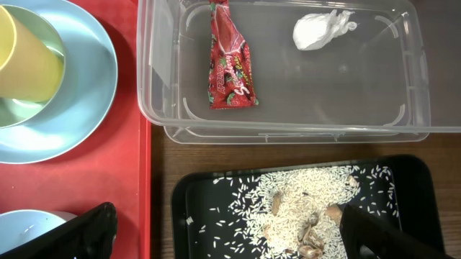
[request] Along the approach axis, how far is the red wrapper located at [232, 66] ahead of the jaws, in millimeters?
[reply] 201mm
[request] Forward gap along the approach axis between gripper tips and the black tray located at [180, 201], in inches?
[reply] 5in
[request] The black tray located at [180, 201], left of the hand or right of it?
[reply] left
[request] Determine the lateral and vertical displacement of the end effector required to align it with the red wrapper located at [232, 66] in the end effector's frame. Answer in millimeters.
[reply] right: 3mm, then up: 25mm
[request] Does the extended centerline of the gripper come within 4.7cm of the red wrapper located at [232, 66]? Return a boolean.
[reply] true
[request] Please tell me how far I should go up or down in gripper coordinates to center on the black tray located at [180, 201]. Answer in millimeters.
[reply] down: 107mm
